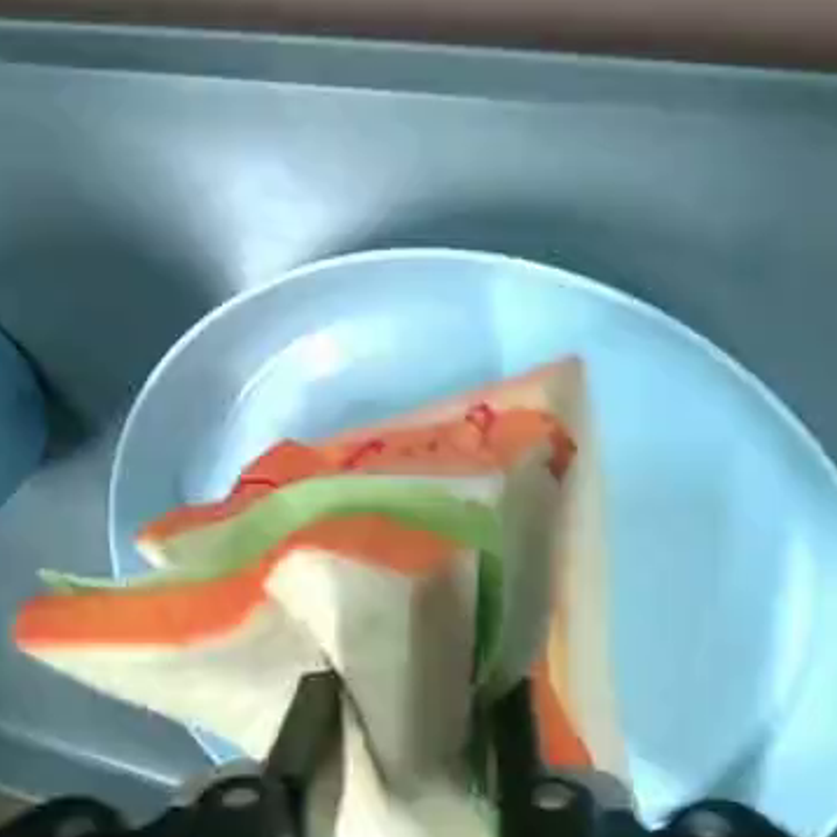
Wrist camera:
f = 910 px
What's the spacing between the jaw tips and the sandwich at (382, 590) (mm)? Estimated at 37 millimeters.
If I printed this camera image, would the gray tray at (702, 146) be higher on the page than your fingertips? Yes.
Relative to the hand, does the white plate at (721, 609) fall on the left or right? For the white plate at (721, 609), it's right.
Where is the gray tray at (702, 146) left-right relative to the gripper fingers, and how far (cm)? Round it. It's 5 centimeters right.
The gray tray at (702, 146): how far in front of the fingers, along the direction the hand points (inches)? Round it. That'd be 1 inch.
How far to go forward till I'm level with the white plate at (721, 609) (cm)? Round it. 4 centimeters forward.
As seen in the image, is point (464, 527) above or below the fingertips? Point (464, 527) appears above the fingertips in the image.
